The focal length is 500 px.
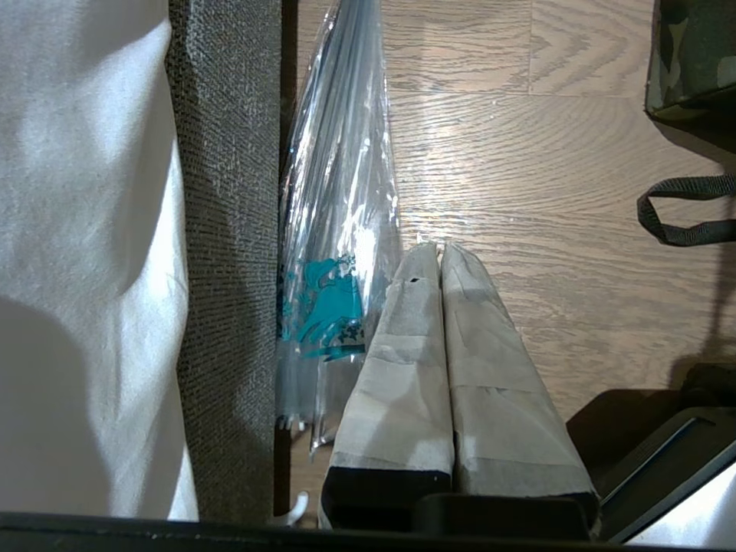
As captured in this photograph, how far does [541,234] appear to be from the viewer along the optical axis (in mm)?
561

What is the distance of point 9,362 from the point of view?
158mm

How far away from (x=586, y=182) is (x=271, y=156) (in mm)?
352

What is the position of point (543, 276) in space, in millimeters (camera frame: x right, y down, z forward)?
(202, 1, 562)

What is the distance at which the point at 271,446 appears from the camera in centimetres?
45.7

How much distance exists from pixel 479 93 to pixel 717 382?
0.401 m

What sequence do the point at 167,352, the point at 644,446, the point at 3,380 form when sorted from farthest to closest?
the point at 644,446 > the point at 167,352 > the point at 3,380

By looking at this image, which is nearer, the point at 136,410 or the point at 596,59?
the point at 136,410

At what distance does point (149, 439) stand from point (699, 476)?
333 millimetres

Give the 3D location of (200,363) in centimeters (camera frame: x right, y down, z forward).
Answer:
(-9.8, 5.1, 29.4)

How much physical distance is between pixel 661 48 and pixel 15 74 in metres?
0.584

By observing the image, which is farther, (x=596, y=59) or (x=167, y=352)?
(x=596, y=59)

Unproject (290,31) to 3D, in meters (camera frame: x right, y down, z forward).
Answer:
(-0.088, -0.281, 0.579)

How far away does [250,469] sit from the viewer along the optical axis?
0.399 m

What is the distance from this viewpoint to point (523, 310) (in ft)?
1.851

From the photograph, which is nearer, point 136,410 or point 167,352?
point 136,410

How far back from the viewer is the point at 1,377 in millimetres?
155

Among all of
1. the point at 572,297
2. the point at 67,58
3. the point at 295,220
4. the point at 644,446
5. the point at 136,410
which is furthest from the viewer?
the point at 572,297

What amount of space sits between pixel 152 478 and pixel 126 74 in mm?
174

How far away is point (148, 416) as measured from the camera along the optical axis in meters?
0.217

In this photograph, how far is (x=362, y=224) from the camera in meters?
0.519

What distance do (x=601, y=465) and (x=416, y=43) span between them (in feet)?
1.749

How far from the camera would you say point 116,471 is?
0.199 meters
